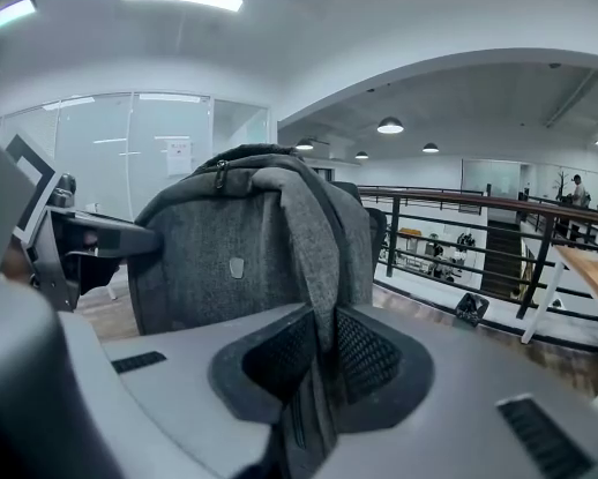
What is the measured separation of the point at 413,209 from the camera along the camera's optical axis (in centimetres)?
644.0

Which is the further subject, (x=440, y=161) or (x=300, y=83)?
(x=440, y=161)

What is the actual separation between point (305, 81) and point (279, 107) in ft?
2.48

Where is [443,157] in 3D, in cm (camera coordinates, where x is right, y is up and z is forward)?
(522.9, 293.1, 460.4)

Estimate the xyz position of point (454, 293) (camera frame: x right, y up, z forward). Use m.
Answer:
(1.438, -0.564, 1.251)

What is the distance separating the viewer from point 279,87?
247.0 cm

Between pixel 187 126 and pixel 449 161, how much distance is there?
7551mm

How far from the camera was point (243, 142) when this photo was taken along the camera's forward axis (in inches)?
102.60

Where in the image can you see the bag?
[231,248]

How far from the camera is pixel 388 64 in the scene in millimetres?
1037

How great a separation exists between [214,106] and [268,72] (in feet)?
3.81

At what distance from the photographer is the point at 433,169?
5004mm

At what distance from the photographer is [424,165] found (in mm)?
5202

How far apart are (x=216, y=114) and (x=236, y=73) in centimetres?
77.3

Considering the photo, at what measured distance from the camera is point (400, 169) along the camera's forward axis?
591.7 cm

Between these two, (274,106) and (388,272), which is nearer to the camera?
(388,272)

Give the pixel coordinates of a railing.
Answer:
(475, 240)

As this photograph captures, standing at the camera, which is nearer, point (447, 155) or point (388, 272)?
point (388, 272)

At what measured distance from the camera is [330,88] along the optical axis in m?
1.68
